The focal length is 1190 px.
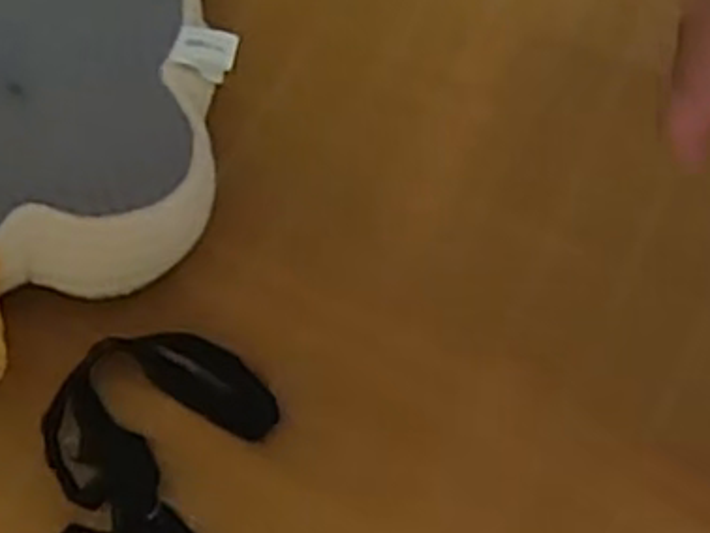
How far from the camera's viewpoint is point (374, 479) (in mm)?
715

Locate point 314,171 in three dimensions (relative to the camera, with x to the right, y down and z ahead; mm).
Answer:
(-27, -63, 784)

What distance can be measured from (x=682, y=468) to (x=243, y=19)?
1.327 ft

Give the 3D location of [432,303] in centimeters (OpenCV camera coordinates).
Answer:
(4.8, 2.2, 76.3)

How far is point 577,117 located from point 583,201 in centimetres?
6.2

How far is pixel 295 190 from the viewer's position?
2.548 feet

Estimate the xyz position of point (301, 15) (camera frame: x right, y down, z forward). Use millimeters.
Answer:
(-38, -177, 831)

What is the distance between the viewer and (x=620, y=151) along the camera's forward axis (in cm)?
80.7

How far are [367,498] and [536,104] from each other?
0.293 metres

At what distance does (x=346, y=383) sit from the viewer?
0.734m

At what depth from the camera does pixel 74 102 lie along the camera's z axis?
74.7cm

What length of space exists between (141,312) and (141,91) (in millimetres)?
144

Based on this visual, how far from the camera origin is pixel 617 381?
0.758 metres

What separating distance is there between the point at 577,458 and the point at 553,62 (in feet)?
0.889

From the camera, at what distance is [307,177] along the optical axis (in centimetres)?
78.2

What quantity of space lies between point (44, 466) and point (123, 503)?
0.052 meters

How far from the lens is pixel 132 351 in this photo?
2.378 feet

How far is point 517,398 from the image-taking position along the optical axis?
74.9 centimetres
